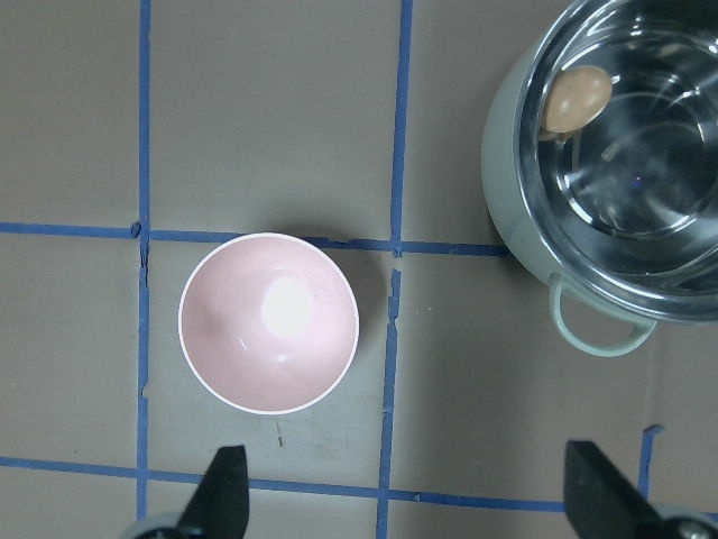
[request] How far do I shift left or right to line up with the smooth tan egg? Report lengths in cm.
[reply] Right 14.8 cm.
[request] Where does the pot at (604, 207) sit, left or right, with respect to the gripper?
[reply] Right.
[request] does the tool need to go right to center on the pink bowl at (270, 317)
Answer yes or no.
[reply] No.
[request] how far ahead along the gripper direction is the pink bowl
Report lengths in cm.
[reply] 32.1 cm.
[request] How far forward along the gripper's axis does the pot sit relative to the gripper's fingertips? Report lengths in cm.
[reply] 26.4 cm.
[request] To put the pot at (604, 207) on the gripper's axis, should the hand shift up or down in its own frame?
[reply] Up.
